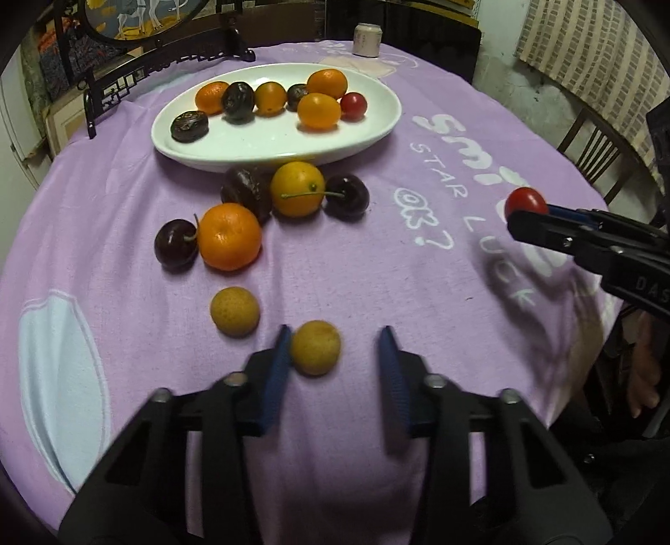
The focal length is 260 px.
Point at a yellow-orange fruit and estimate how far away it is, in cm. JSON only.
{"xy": [297, 189], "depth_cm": 14.4}
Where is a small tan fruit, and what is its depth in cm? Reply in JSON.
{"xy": [315, 347], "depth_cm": 10.5}
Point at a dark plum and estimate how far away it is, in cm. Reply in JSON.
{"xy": [247, 191], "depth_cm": 13.7}
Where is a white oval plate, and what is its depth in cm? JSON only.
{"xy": [268, 145], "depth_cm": 20.4}
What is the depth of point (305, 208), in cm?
15.3
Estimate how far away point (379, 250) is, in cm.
15.9
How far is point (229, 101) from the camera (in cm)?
20.7
